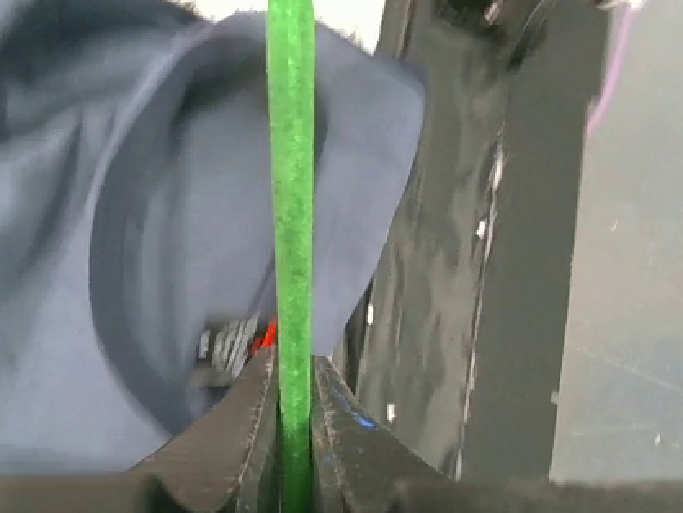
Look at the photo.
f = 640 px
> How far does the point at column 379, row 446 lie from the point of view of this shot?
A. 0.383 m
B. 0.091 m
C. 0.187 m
B
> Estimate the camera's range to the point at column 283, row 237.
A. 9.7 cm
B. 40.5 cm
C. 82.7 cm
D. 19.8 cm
A
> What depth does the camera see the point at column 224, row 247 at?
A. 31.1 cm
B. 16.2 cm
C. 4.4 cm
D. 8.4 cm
A
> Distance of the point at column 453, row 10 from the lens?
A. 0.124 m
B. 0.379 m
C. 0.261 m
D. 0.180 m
B
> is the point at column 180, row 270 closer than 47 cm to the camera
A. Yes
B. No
A
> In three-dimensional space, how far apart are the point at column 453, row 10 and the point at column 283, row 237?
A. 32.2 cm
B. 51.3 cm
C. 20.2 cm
A
